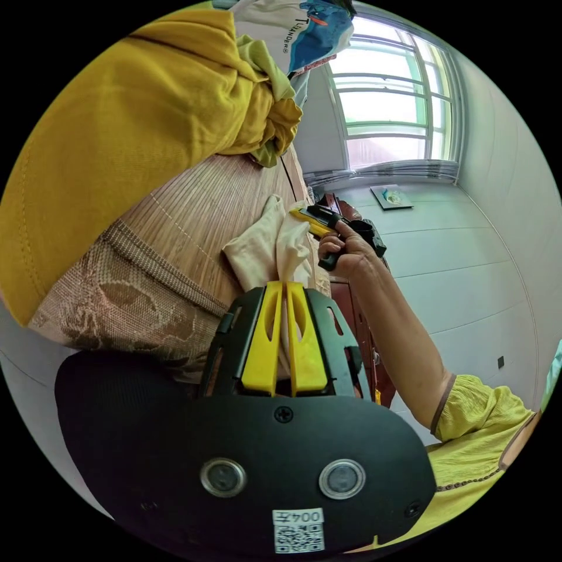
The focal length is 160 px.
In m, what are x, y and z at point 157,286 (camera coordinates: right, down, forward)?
(-0.129, 0.000, 0.139)

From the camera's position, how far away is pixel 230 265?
10.58 inches

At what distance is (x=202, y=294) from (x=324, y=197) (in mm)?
3228

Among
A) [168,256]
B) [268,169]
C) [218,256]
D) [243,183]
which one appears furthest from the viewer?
[268,169]

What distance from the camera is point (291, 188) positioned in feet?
3.439

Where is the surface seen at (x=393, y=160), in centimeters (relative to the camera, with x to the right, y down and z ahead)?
(229.8, -264.4, 239.5)

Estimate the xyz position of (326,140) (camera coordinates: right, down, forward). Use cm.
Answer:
(74.6, -260.0, 220.6)

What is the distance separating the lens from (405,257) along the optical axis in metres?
2.004

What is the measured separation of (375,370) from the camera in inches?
56.93

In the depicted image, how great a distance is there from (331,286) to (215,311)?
5.341ft

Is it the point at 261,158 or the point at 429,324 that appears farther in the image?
the point at 429,324

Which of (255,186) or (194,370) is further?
(255,186)

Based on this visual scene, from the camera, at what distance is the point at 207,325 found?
0.663ft

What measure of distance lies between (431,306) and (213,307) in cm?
239.0

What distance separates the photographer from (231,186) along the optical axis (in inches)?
12.06

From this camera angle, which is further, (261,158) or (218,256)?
(261,158)

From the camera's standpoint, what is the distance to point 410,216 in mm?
2285

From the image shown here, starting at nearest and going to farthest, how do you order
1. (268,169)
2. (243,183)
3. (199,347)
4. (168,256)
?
(168,256), (199,347), (243,183), (268,169)

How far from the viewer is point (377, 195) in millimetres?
2754

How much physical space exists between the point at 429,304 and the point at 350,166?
2988 mm

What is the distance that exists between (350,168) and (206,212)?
375.7 cm

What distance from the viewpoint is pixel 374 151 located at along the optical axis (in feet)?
7.679

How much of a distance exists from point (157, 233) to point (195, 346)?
14.4 centimetres
